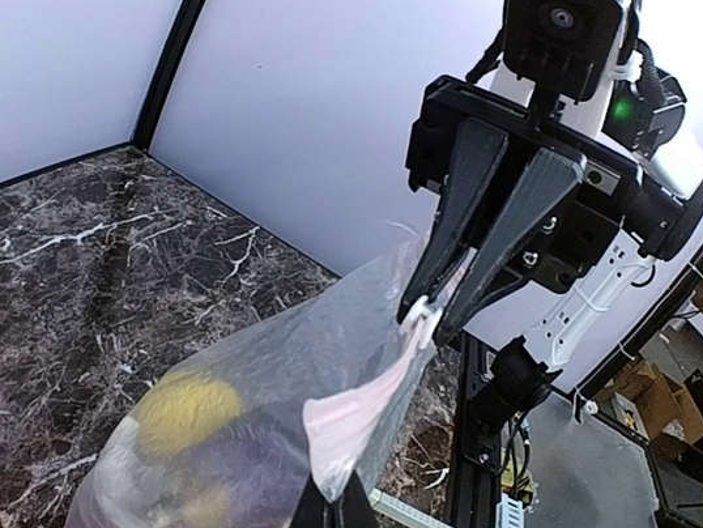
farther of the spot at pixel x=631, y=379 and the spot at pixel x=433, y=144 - The spot at pixel x=631, y=379
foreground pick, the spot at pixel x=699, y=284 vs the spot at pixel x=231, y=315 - The spot at pixel x=231, y=315
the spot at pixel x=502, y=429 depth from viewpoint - 0.60 m
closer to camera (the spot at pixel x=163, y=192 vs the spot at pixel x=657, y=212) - The spot at pixel x=657, y=212
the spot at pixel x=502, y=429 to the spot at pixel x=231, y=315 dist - 0.42 m
